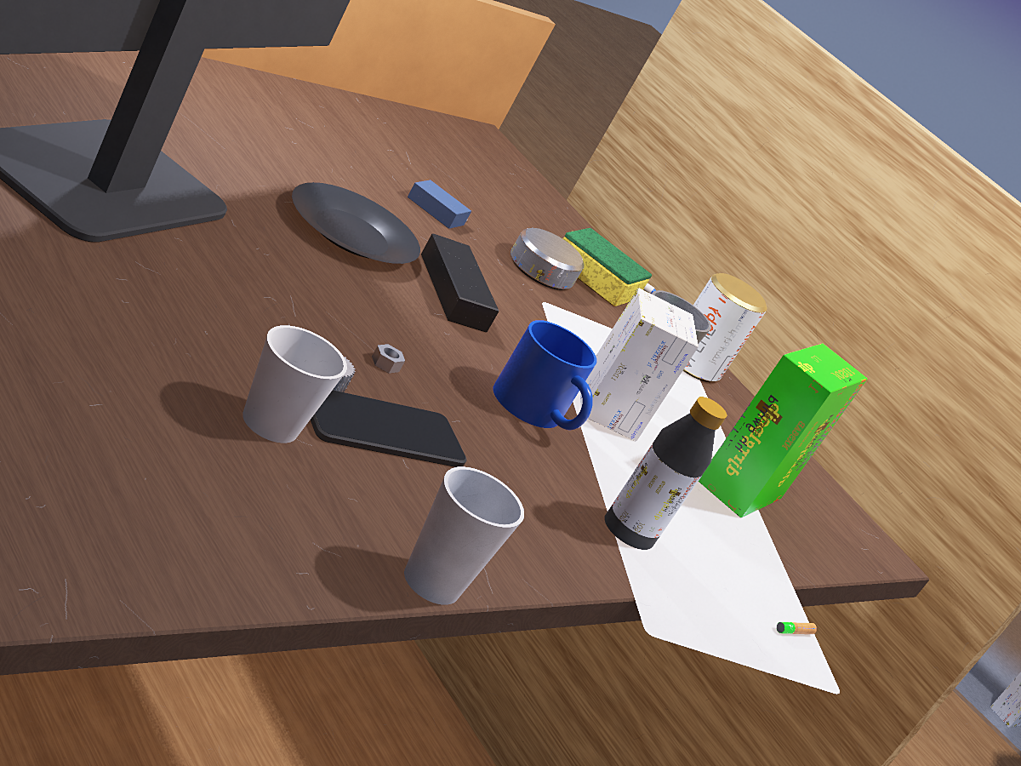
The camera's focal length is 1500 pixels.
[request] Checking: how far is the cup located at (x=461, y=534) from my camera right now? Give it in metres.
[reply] About 1.10 m
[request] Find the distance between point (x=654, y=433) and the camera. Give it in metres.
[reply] About 1.58 m
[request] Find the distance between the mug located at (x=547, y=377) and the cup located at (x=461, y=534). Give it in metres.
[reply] About 0.36 m
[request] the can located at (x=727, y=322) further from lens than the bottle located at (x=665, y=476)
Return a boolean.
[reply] True
